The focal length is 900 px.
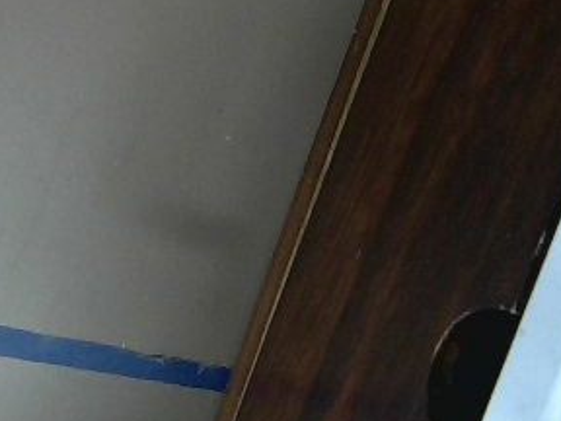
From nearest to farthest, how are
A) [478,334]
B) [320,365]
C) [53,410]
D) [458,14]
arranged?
[478,334], [458,14], [320,365], [53,410]

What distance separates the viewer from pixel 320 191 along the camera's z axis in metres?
0.305

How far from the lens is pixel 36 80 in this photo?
0.268 meters

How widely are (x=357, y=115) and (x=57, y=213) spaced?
102 mm

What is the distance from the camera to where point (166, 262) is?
30.6 centimetres

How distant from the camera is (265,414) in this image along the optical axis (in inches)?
11.96

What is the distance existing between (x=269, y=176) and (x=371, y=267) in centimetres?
5.8

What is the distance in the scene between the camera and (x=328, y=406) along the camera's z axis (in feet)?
0.906

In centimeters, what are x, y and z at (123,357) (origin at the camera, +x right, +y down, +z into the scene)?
(-5.4, 5.0, 31.0)

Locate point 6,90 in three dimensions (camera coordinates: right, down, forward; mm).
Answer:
(-83, -36, 265)

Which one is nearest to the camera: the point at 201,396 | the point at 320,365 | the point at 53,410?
the point at 320,365

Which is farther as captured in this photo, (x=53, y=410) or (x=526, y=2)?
(x=53, y=410)

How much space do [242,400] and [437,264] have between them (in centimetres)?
10.3

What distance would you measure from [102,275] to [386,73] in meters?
0.114

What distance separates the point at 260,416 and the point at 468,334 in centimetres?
9.9

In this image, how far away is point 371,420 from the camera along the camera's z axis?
258mm

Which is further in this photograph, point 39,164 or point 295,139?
point 295,139

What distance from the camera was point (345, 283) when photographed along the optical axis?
28.2 centimetres

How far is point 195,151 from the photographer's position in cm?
29.8

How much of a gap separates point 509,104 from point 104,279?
142 millimetres

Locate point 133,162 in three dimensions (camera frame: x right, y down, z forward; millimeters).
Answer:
(-48, -15, 290)

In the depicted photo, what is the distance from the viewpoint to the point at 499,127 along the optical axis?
0.238 m
